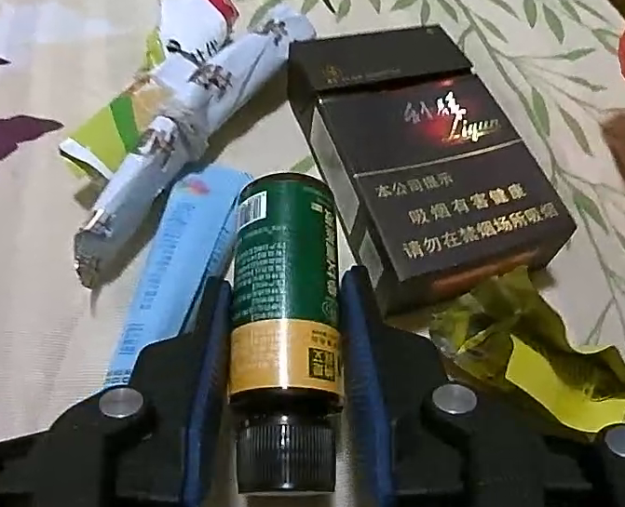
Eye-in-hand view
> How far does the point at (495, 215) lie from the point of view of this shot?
0.142 meters.
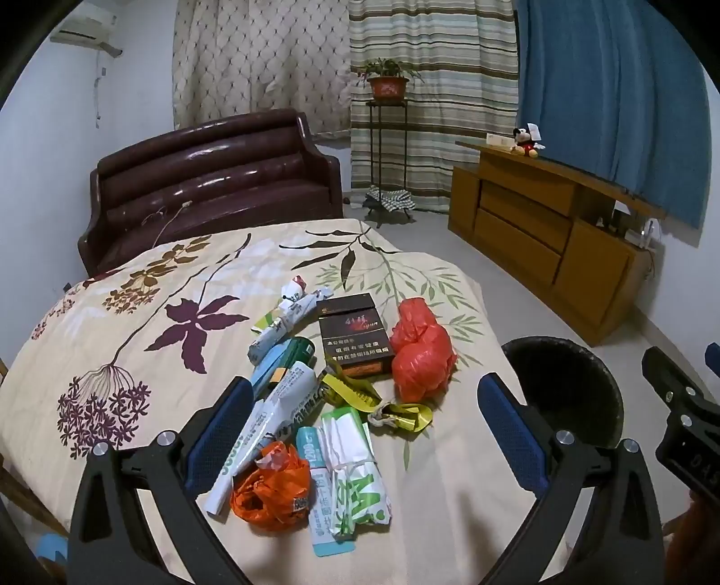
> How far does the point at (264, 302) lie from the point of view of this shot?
0.306 meters.
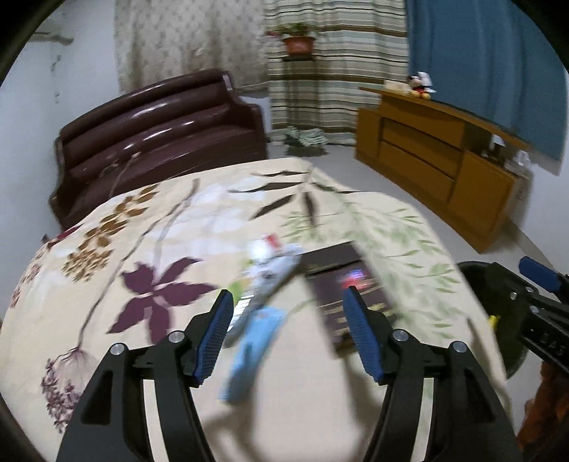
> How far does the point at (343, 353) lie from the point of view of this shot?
0.144 meters.
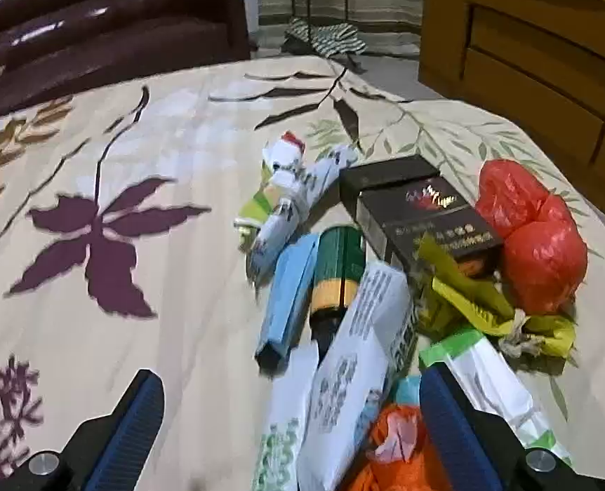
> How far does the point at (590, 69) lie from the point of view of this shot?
1.035 meters.
